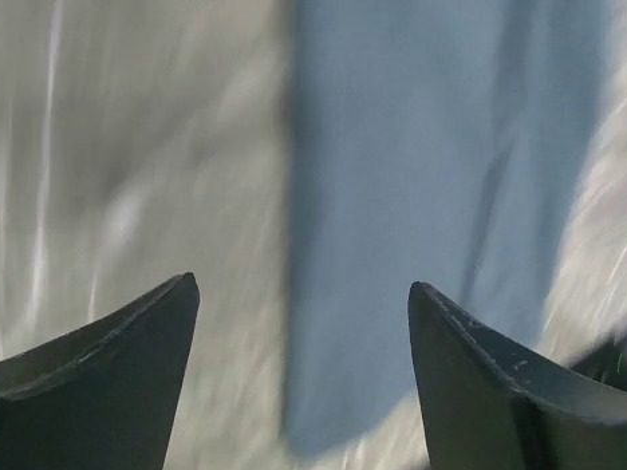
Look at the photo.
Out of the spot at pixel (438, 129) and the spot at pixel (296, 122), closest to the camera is the spot at pixel (296, 122).
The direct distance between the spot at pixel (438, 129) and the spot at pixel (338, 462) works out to 0.221 meters.
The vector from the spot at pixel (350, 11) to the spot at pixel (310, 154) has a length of 0.063 meters.
